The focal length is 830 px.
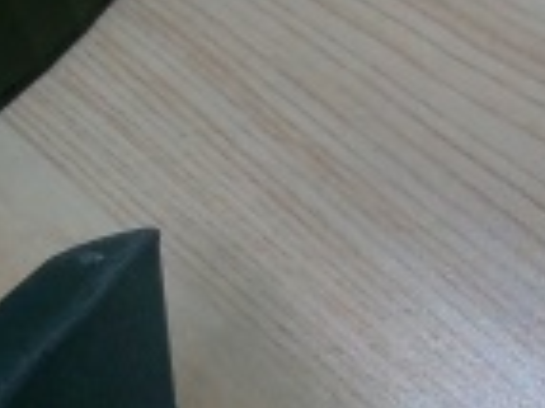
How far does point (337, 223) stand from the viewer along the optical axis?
114 mm

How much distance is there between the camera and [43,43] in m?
0.131

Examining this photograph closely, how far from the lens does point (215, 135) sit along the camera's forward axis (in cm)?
12.4

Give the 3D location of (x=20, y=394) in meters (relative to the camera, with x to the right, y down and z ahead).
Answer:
(-0.018, 0.014, 0.065)

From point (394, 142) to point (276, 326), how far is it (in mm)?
32

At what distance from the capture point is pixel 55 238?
0.395ft

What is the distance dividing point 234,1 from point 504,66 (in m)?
0.045

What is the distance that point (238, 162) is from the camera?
12.1cm

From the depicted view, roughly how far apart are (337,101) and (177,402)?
0.049 metres

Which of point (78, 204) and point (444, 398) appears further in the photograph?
point (78, 204)

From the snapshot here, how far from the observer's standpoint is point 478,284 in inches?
4.15

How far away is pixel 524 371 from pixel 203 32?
73 millimetres

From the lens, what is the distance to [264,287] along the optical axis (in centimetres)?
11.1

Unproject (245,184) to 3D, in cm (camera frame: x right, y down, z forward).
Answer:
(-0.3, -0.3, 11.9)

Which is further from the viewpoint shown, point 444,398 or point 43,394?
point 444,398

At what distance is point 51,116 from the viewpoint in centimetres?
13.1

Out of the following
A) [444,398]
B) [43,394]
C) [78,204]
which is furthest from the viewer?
[78,204]

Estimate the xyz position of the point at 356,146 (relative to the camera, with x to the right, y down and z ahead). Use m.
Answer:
(0.012, -0.008, 0.119)

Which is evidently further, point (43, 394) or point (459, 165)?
point (459, 165)

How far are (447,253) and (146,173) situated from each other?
44mm

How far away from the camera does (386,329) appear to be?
0.105m

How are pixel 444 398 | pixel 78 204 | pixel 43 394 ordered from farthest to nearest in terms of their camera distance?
pixel 78 204 > pixel 444 398 > pixel 43 394
